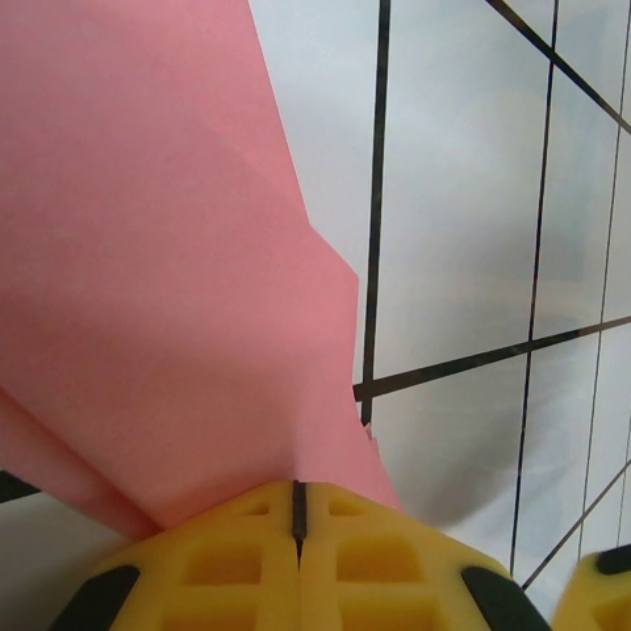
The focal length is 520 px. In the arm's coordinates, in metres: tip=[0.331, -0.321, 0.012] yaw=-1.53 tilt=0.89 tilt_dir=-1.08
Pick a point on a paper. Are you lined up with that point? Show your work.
Paper: at (97, 237)
Spot straight below the gripper: (280, 499)
Offset right in the image ≈ -0.033 m
Offset up in the image ≈ 0.048 m
Image right, in the arm's axes = (cos(yaw), sin(yaw)) = (cos(-1.53), sin(-1.53)) = (0.041, -0.999)
Image up, in the arm's axes = (-sin(yaw), cos(yaw)) = (0.999, 0.041)
Move = offset right · image right + offset up · image up = -0.033 · (0.041, -0.999) + 0.048 · (0.999, 0.041) = (0.047, 0.035) m
Goal = tip + move = (0.331, -0.321) + (0.047, 0.035) = (0.378, -0.286) m
Distance to move = √(0.047² + 0.035²) = 0.059 m
Lined up (within 0.02 m)? 0.059 ≥ 0.02, so no
